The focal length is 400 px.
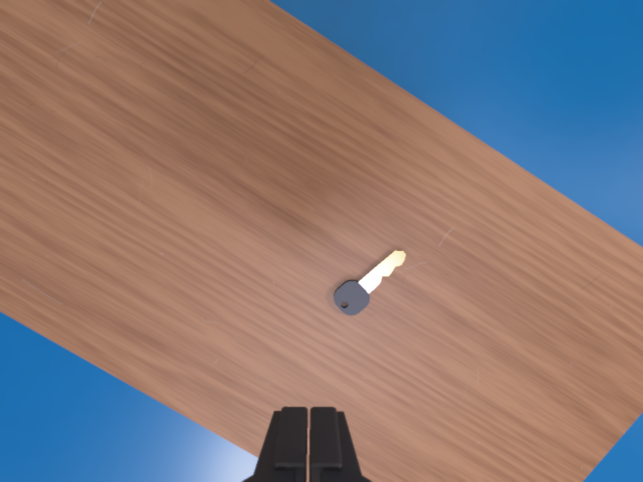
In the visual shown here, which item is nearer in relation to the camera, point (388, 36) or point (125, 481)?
point (388, 36)

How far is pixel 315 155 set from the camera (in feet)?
0.704

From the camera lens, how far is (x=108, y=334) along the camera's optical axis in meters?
0.236

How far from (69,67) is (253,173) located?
10.9 cm

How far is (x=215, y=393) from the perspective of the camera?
241 millimetres

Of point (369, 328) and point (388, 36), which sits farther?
point (369, 328)

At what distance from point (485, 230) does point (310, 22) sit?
141 mm

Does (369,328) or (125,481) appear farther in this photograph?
(125,481)

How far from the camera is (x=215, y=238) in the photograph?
0.735 ft

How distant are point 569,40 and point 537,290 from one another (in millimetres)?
129

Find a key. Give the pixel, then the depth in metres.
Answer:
(365, 285), 0.224 metres

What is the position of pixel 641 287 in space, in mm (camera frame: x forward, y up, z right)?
(222, -26, 176)

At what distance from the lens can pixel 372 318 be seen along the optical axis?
0.754 ft

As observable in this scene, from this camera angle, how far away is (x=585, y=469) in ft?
0.796

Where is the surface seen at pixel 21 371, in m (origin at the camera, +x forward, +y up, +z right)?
(0.242, -0.078, -0.179)

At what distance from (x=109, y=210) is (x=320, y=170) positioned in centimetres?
11.9

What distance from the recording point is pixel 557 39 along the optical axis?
20.2 centimetres

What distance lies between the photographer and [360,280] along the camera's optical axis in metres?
0.224
